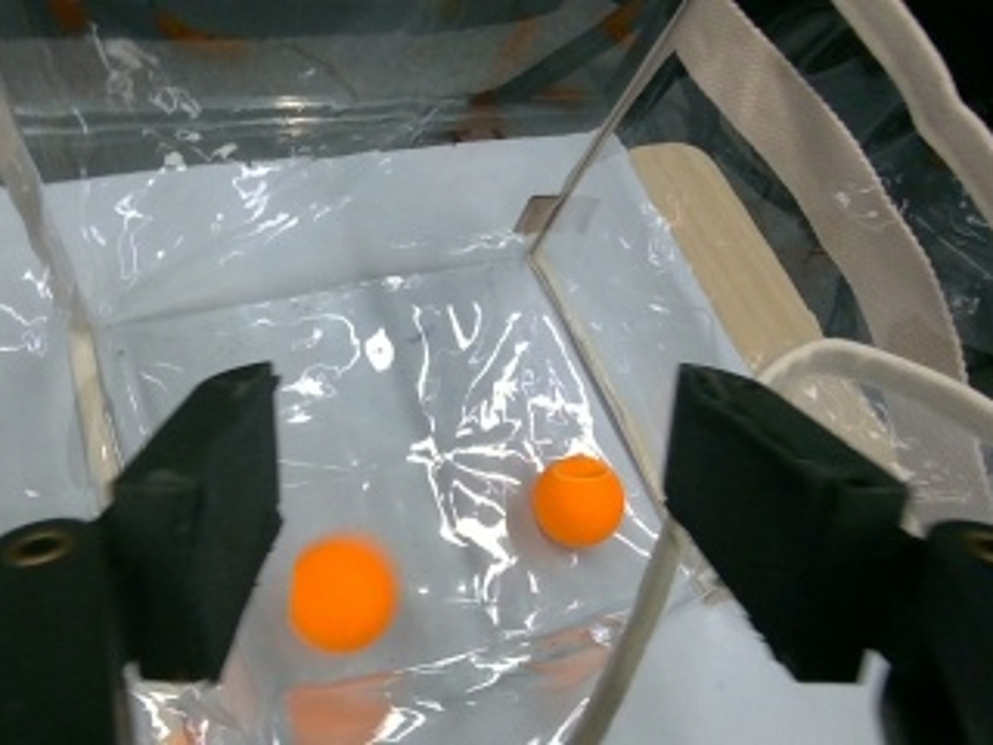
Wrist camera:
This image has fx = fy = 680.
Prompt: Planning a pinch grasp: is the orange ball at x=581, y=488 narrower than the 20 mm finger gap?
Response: No.

